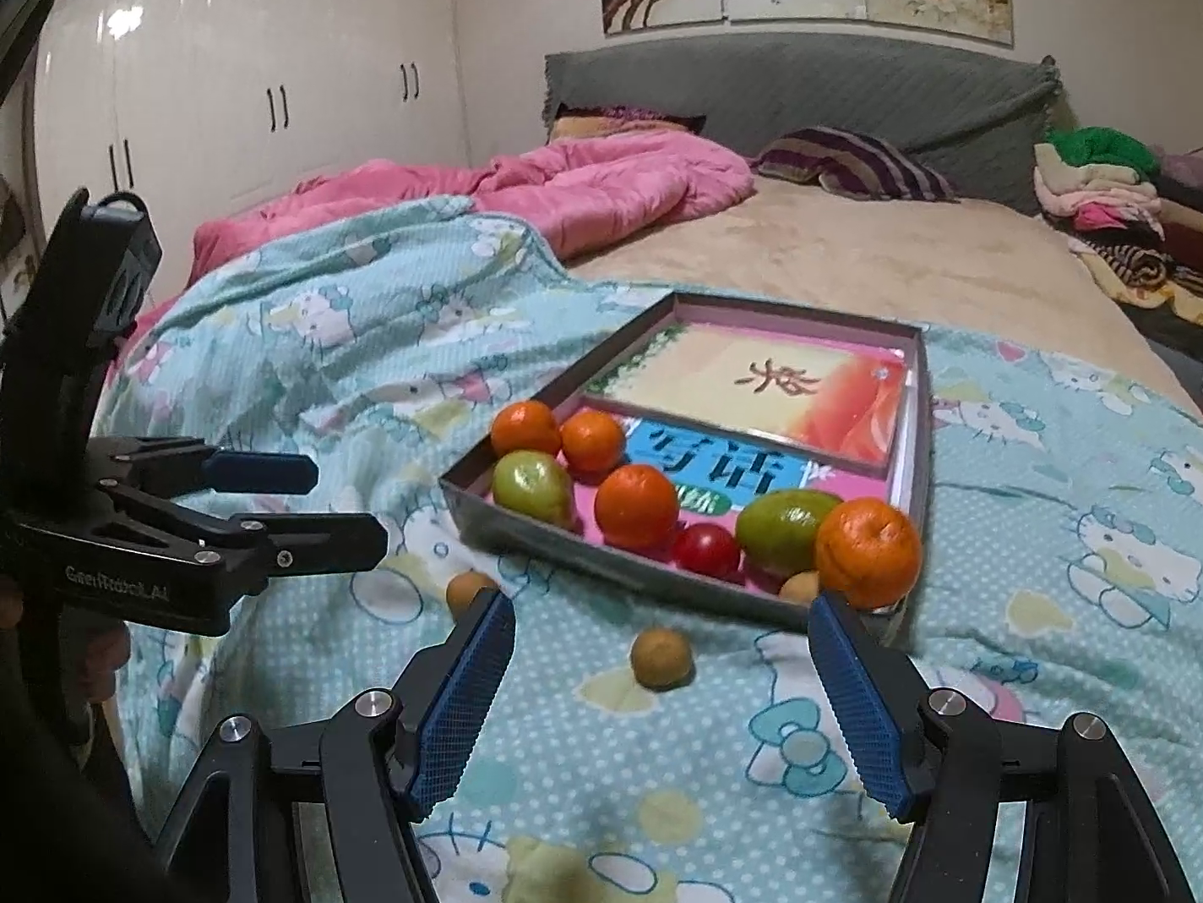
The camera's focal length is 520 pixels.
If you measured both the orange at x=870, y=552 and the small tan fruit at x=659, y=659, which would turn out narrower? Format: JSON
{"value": "small tan fruit"}
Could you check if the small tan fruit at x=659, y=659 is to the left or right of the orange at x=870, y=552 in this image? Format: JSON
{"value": "left"}
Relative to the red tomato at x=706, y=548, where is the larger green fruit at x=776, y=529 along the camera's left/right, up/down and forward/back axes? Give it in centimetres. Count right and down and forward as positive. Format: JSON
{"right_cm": 2.9, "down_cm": -0.8, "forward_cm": -0.6}
